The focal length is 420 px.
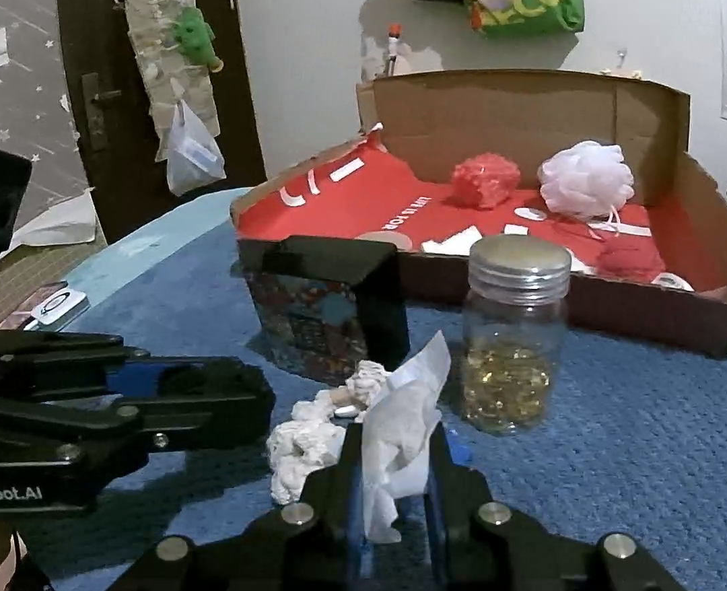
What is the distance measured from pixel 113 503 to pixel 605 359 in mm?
262

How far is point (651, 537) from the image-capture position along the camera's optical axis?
104mm

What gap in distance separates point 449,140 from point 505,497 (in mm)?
406

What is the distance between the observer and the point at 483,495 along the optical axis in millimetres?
81

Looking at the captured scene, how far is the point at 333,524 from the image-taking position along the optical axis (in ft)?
0.240

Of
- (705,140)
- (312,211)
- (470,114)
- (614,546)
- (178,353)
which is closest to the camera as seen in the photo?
(614,546)

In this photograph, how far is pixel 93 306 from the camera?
35.5 centimetres

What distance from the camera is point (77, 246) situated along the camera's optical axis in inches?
38.71

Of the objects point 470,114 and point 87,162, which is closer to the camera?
point 470,114

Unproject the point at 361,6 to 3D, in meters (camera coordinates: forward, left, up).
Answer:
(1.177, 0.027, 1.006)

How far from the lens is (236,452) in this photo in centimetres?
17.8

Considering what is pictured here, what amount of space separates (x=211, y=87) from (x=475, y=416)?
5.172 feet

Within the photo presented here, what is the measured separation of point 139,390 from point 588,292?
0.216 meters

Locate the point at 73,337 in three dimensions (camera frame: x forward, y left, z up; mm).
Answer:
(157, 136, -16)

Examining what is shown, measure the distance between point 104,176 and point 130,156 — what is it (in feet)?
0.382

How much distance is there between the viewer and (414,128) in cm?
46.1

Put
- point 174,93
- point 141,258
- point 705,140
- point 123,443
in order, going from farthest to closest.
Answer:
point 174,93, point 705,140, point 141,258, point 123,443

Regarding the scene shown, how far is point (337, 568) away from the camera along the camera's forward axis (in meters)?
0.065

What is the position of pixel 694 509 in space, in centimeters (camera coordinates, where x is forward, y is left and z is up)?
(10.6, -12.9, -8.1)

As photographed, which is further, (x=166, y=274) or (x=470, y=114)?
(x=470, y=114)

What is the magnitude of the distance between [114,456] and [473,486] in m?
0.092

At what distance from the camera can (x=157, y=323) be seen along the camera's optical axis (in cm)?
29.4

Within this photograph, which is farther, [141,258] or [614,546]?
[141,258]
